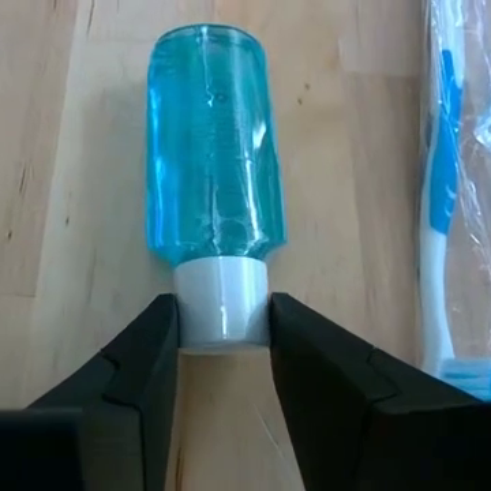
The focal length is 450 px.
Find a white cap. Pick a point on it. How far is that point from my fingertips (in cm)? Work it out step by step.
Where the fingertips would meet: pixel (231, 317), depth: about 10.9 cm
White cap: pixel (220, 281), depth: about 9.8 cm
Ahead = object depth - fingertip depth = 9.8 - 10.9 = -1.1 cm
Right of the fingertips: about -0.4 cm
Down from the fingertips: about -1.0 cm
Straight-line distance = sqrt(ahead^2 + right^2 + down^2) = sqrt((-1.1)^2 + (-0.4)^2 + (-1.0)^2) = 1.5 cm
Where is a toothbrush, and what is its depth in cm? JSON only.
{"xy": [473, 375], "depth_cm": 11.2}
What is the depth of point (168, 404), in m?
0.083
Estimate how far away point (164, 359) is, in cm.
7.5
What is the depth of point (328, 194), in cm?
13.1
